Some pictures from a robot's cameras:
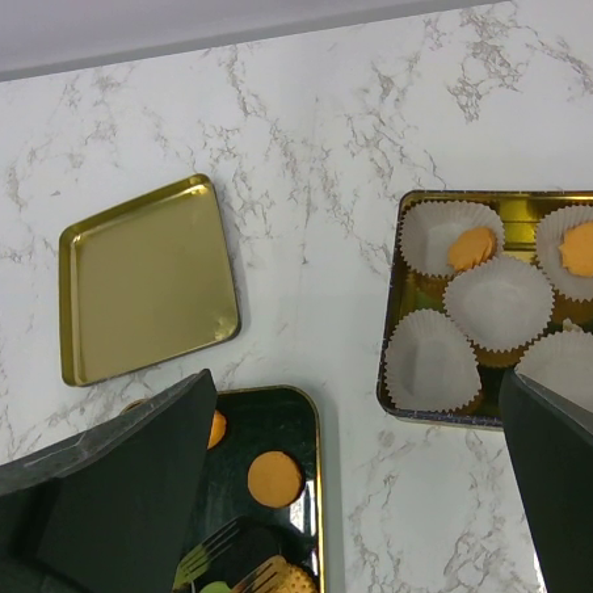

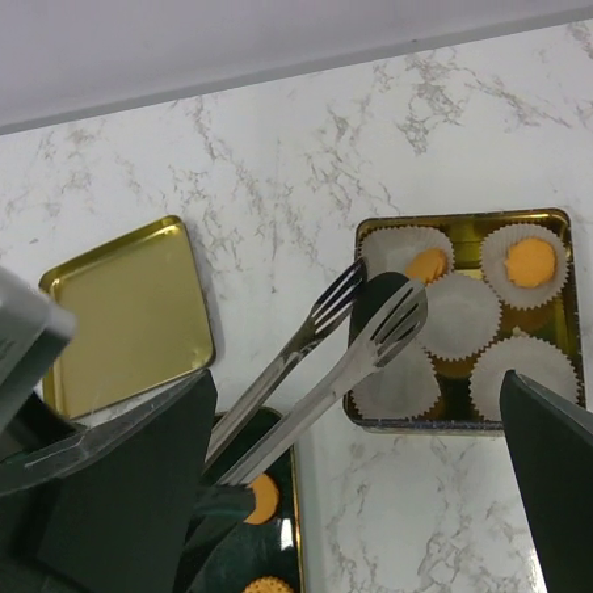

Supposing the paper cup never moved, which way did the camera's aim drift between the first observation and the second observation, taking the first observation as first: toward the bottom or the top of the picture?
the bottom

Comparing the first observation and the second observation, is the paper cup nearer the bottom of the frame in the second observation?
no

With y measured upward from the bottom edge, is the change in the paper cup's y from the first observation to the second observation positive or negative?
positive

